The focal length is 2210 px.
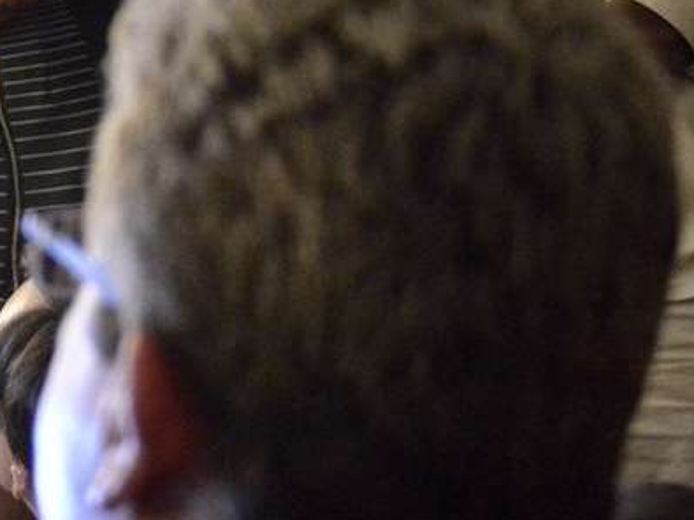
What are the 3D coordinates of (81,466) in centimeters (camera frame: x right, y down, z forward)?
(-10, 8, 81)

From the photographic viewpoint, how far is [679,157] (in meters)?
0.77

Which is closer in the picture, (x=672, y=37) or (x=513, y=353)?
(x=513, y=353)

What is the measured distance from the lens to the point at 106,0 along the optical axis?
338 centimetres

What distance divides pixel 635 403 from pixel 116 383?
0.58ft

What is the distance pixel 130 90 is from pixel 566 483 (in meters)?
0.20

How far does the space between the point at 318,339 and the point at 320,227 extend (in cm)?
4

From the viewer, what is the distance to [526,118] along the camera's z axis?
0.70 m

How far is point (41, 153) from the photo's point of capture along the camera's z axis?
11.1 ft

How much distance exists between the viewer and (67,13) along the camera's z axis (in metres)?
3.40

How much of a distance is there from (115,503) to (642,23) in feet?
8.00

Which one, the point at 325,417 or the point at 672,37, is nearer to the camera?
the point at 325,417

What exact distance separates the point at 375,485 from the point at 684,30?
2.53m

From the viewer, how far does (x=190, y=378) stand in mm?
728

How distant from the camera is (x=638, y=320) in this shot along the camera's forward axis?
0.75m

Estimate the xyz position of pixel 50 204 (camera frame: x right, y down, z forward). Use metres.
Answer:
(-0.46, -0.08, 3.39)

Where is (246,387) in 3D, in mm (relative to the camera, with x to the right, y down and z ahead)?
(-32, 41, 715)

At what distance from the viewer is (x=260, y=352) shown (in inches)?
27.8

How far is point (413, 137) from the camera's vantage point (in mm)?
689

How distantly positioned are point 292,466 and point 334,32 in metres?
0.14
